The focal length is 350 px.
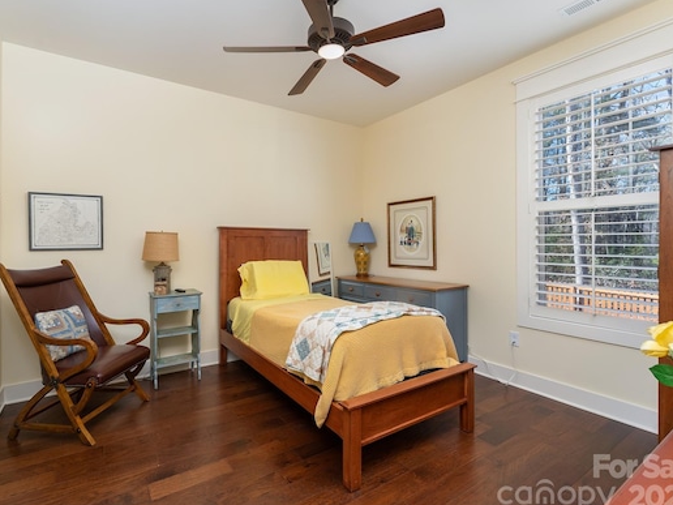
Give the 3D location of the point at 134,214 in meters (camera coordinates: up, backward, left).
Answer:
(0.35, -3.10, 1.85)

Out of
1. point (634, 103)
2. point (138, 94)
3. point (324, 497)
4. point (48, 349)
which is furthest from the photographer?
point (138, 94)

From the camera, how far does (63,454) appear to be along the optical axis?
193 cm

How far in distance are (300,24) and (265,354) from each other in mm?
2409

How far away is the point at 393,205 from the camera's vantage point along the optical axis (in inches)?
169

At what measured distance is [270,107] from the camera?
12.8 ft

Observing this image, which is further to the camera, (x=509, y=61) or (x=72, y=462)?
(x=509, y=61)

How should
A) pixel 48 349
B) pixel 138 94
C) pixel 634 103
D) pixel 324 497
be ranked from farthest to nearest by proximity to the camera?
pixel 138 94
pixel 634 103
pixel 48 349
pixel 324 497

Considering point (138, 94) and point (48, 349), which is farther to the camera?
point (138, 94)

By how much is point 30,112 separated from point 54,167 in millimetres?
443

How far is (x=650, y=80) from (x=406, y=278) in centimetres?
252

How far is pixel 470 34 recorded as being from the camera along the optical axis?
2697mm

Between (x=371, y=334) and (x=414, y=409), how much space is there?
0.52m

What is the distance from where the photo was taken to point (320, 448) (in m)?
2.12

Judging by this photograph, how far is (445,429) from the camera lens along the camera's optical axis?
239 centimetres

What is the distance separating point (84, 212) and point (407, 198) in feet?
10.6

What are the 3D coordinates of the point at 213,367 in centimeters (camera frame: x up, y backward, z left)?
(-114, -343, 124)

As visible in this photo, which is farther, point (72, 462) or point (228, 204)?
point (228, 204)

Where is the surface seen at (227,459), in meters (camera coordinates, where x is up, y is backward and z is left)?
(-1.18, -1.97, 0.63)

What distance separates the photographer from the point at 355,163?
4.70 m

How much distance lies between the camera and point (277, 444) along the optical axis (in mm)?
2138

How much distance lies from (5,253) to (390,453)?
10.3 feet

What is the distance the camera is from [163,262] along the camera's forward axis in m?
3.14
